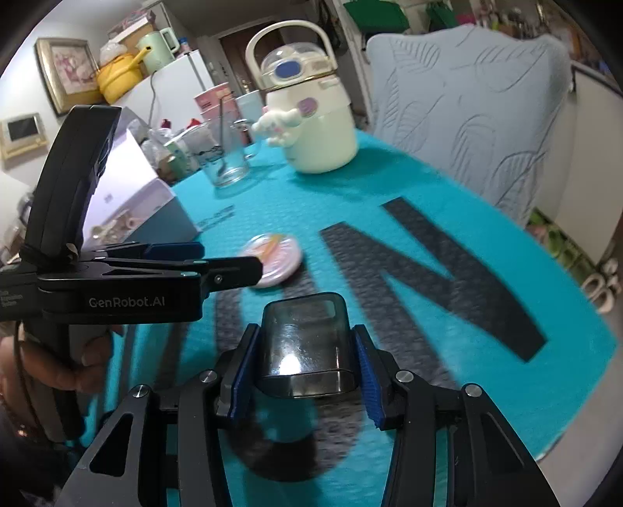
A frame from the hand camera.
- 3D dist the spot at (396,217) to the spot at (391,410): 0.16 metres
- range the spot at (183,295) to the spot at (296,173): 0.26 metres
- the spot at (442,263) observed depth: 0.14 metres
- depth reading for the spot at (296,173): 0.30 metres
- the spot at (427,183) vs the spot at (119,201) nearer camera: the spot at (427,183)
